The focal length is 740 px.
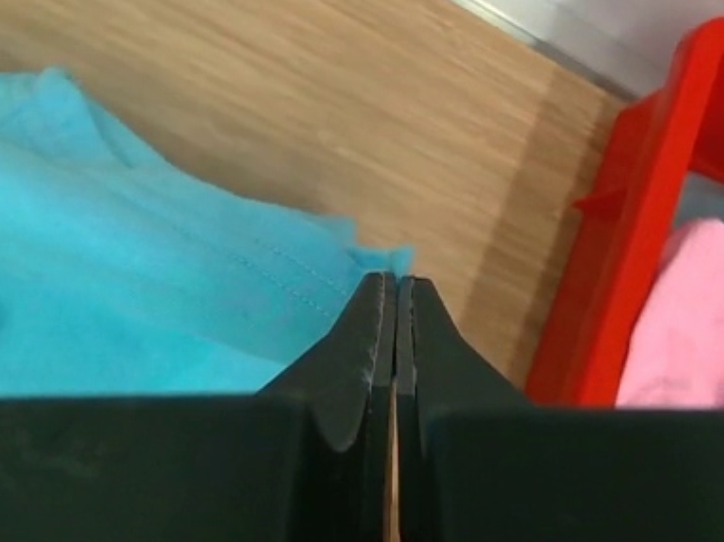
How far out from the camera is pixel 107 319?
0.26 meters

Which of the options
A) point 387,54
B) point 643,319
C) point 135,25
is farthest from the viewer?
point 387,54

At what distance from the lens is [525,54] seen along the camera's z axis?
0.33m

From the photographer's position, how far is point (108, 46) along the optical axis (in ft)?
0.93

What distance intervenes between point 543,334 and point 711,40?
13.7 cm

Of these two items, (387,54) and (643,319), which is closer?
(643,319)

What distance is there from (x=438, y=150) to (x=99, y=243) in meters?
0.14

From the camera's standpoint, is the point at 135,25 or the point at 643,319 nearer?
the point at 643,319

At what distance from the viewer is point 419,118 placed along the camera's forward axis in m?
0.32

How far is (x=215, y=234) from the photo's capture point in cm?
26.0

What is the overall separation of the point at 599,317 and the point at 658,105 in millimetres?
87

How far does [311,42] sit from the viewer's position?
0.997 ft

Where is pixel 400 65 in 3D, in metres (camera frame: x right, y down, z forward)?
(0.017, -0.089, 0.314)

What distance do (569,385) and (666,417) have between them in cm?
22.3

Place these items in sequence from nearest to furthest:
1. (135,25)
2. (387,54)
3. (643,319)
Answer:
(643,319), (135,25), (387,54)

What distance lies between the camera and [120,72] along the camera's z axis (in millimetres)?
283

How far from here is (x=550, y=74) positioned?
33.3cm

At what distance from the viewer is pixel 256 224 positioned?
26.2cm

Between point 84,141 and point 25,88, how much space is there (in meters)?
0.03

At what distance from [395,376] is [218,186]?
0.21 meters

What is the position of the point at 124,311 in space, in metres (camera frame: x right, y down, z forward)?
(-0.080, 0.013, 0.259)

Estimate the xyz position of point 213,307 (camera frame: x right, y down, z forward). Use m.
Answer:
(-0.051, 0.012, 0.260)
